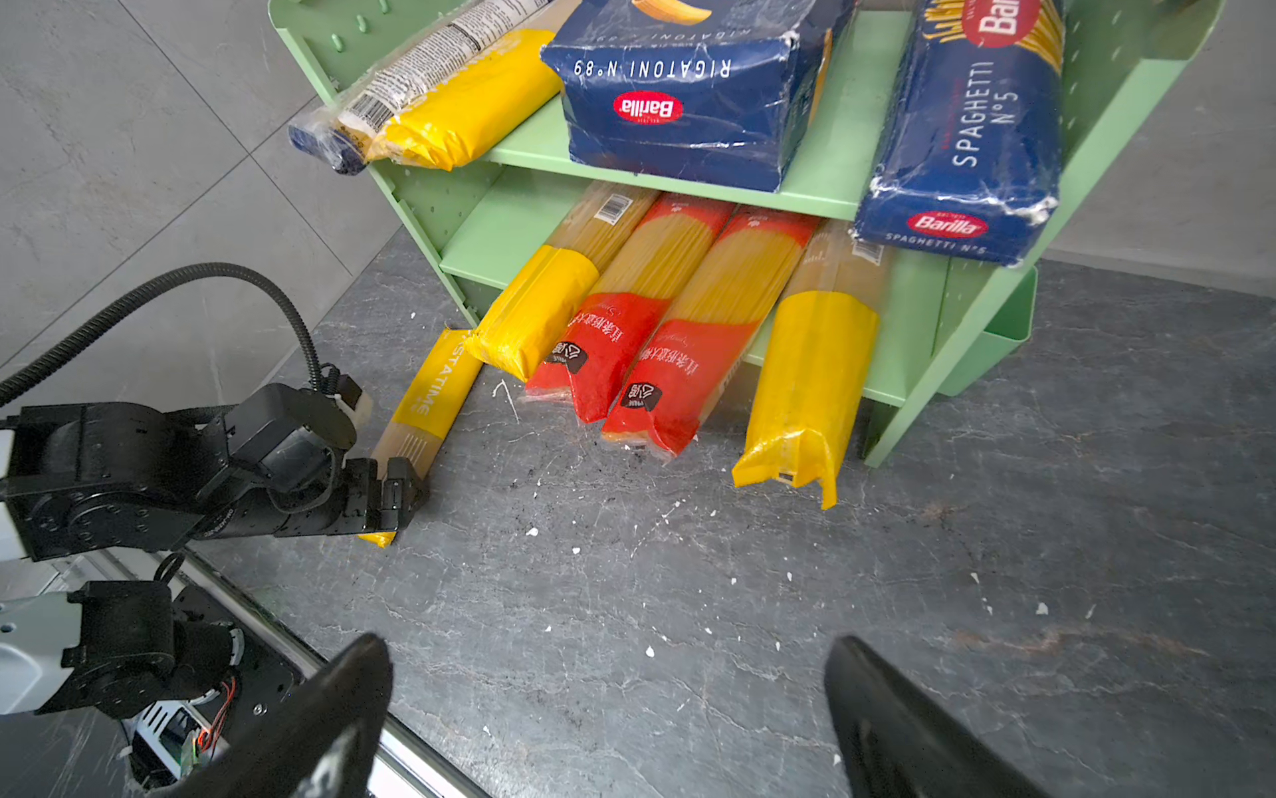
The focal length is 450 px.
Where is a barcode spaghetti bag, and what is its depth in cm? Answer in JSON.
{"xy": [688, 358], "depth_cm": 34.5}
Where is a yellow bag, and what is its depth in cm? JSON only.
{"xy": [831, 306], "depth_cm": 34.7}
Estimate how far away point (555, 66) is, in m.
0.252
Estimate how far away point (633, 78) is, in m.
0.234
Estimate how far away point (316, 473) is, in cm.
32.9
